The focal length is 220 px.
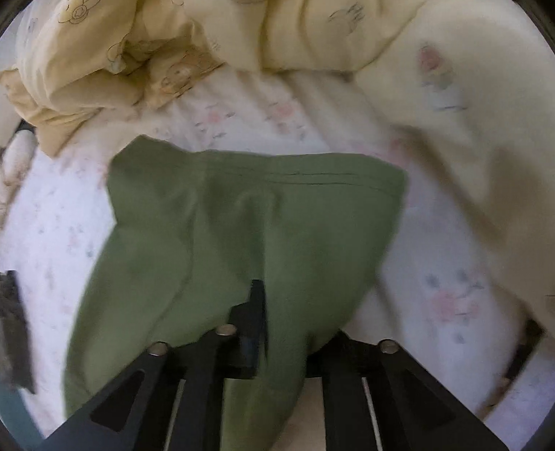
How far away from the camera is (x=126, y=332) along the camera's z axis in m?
0.142

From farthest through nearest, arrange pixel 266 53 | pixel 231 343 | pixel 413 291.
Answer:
pixel 266 53
pixel 413 291
pixel 231 343

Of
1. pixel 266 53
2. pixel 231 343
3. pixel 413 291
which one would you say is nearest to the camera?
pixel 231 343

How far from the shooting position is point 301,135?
16.3 cm

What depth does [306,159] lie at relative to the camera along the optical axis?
13.4cm

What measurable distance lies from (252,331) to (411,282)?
95mm

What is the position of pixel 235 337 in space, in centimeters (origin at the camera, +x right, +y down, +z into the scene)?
(-1.5, 4.0, 7.3)

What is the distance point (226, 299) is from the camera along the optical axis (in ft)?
0.442

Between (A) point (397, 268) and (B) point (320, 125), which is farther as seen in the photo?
(B) point (320, 125)

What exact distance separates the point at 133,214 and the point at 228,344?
0.149 metres

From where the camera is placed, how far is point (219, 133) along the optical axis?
183 millimetres

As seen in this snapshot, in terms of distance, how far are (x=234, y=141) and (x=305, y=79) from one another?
0.089 metres

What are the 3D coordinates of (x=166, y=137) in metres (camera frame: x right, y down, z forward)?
(-0.115, -0.093, 0.200)

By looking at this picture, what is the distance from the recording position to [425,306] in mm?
104

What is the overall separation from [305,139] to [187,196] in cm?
9.9

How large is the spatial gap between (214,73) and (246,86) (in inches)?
2.11

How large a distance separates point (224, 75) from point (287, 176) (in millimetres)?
154

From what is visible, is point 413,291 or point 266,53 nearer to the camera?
point 413,291

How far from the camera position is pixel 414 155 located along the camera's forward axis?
0.134 m

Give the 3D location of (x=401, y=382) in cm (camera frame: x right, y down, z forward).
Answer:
(3.8, 4.7, 4.7)

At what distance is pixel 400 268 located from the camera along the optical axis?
117 millimetres

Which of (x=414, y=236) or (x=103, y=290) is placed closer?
(x=414, y=236)

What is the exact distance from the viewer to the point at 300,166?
13.5cm
